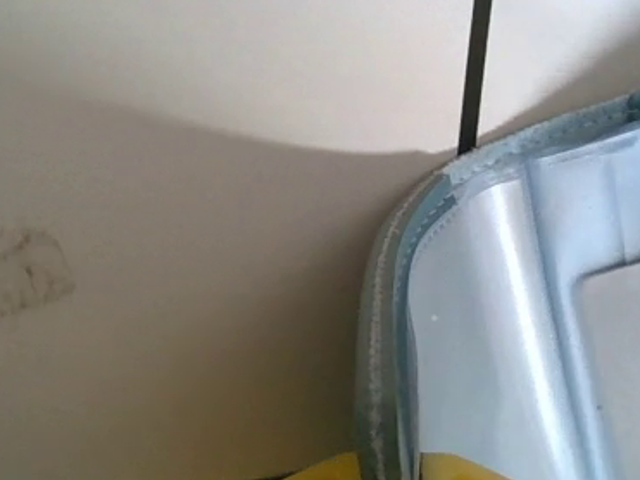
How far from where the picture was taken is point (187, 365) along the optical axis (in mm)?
88

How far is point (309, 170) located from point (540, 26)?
0.052m

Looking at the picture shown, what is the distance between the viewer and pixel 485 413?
4.39 inches

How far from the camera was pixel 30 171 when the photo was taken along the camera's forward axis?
76mm

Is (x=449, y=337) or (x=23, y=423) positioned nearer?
(x=23, y=423)

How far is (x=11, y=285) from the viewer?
3.00 inches

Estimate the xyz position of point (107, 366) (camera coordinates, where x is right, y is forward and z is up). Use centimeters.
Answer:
(-2.5, 8.3, -1.5)

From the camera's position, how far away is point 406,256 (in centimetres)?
9.7

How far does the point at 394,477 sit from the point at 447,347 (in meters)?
0.037

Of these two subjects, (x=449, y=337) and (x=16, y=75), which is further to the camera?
(x=449, y=337)

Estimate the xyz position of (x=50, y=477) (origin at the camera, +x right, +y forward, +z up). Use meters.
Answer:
(-0.031, 0.081, -0.027)

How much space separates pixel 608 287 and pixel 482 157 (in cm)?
3.4

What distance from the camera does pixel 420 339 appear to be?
0.335ft

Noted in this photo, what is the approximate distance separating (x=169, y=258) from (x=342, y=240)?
0.082 ft

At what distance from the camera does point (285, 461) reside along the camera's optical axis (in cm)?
9.8

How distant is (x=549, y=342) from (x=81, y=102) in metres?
0.085

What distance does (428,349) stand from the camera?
10.3 cm

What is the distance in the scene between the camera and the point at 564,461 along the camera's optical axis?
12.3cm

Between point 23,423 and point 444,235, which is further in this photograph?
point 444,235

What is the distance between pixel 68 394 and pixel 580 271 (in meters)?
0.084

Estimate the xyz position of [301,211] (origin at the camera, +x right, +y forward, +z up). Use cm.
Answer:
(-0.2, 9.4, 0.4)
